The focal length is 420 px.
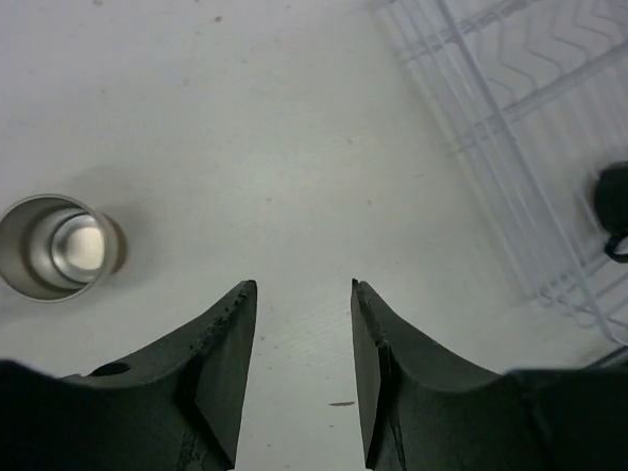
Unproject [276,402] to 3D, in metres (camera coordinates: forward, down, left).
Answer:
(0.400, 0.162, 0.036)

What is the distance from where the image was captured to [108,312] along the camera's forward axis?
378mm

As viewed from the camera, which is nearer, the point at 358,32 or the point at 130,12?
the point at 130,12

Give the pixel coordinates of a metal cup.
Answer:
(56, 246)

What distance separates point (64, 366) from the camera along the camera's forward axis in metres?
0.37

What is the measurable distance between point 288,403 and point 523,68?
0.44 metres

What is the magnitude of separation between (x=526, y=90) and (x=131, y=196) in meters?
0.43

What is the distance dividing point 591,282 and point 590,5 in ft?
1.07

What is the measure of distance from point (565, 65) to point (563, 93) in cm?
3.3

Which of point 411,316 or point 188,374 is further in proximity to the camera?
point 411,316

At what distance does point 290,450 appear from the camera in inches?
15.77

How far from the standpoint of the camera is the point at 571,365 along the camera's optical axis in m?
0.46

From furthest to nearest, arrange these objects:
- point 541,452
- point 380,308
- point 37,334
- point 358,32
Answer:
point 358,32, point 37,334, point 380,308, point 541,452

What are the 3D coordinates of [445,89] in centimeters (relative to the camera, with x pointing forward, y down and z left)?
(44.5, -15.7, -14.2)

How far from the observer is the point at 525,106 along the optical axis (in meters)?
0.46

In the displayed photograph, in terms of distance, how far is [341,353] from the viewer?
413 millimetres

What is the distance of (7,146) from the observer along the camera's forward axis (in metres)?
0.37

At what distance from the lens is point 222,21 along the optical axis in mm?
406
